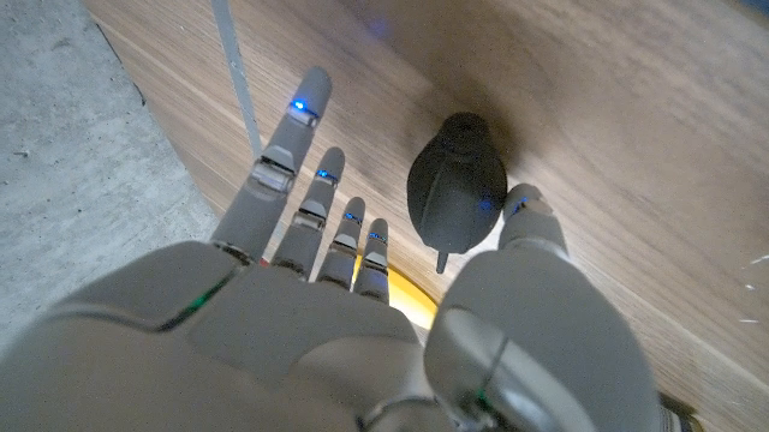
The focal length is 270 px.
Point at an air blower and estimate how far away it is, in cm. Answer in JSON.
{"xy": [457, 190], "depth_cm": 12.0}
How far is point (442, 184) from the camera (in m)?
0.121
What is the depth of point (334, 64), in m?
0.165
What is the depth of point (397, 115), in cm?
16.6
